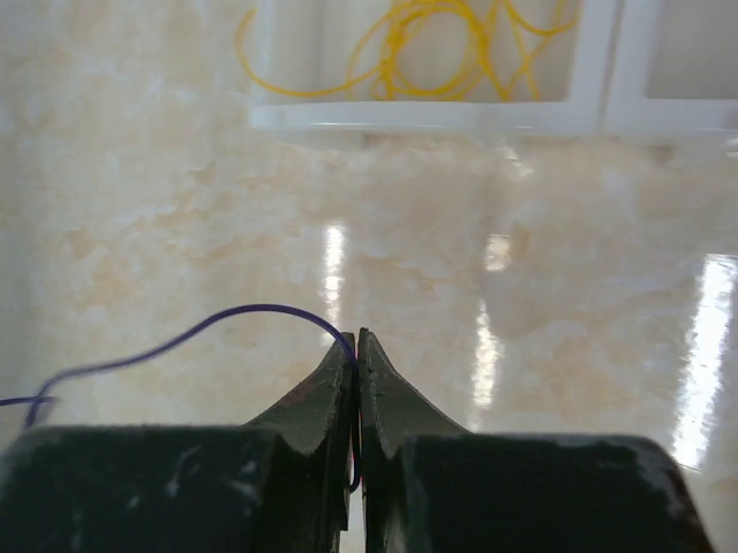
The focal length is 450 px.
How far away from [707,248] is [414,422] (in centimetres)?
19.1

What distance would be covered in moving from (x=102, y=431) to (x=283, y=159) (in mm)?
270

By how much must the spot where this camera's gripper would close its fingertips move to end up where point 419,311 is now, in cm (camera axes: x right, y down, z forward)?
(3.2, -0.2, 10.9)

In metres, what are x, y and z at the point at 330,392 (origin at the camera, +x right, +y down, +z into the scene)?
(-0.008, 0.023, 0.093)

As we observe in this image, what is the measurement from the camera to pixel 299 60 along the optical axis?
24.7cm

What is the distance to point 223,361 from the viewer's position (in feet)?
1.061

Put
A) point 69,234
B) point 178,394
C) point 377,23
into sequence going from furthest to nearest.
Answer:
point 69,234 → point 178,394 → point 377,23

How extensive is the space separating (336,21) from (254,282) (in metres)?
0.168

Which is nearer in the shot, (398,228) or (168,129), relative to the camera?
(398,228)

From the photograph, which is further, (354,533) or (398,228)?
(398,228)

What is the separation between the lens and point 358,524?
0.096 m

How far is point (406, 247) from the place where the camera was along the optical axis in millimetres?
258

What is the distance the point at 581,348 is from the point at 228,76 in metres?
0.272

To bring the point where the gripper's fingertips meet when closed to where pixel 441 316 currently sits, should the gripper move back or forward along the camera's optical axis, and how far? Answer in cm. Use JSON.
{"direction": "forward", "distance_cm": 10.4}

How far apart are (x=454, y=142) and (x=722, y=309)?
147 mm

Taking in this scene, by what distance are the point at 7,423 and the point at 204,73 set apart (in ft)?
1.342

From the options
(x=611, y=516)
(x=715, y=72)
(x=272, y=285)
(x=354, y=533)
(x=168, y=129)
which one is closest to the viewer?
(x=611, y=516)

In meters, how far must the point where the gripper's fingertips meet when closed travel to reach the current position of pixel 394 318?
0.117

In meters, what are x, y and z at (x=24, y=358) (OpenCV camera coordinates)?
(-0.330, 0.075, 0.428)

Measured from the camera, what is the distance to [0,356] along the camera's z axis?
44.5cm

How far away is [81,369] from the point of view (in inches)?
15.51

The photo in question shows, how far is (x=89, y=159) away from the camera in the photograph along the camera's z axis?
1.192 ft

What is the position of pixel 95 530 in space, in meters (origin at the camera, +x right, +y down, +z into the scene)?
(-0.018, 0.016, 0.029)

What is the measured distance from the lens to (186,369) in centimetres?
34.0

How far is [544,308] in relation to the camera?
0.754ft

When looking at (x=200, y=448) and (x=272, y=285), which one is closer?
(x=200, y=448)

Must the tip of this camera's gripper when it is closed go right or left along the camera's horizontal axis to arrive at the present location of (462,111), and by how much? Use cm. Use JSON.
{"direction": "right", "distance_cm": 3.7}
